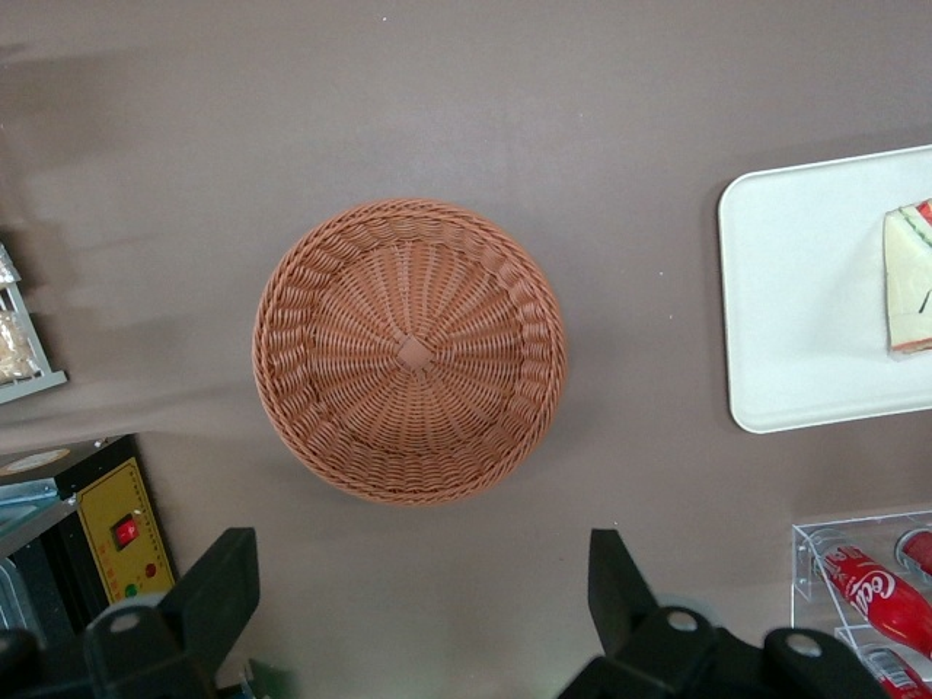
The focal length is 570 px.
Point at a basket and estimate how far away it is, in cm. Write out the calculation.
Position in the image: (291, 350)
Edges: (252, 352), (565, 352)
Size in pixels = 565 - 252 = 313 px
Actual size ≈ 29.1 cm
Distance from the camera = focal length * actual size / size in pixels = 570 * 29.1 / 313 = 53.0 cm
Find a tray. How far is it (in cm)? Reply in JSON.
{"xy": [801, 291], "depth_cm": 56.9}
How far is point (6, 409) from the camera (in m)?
0.60
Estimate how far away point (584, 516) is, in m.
0.62
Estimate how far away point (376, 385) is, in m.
0.58
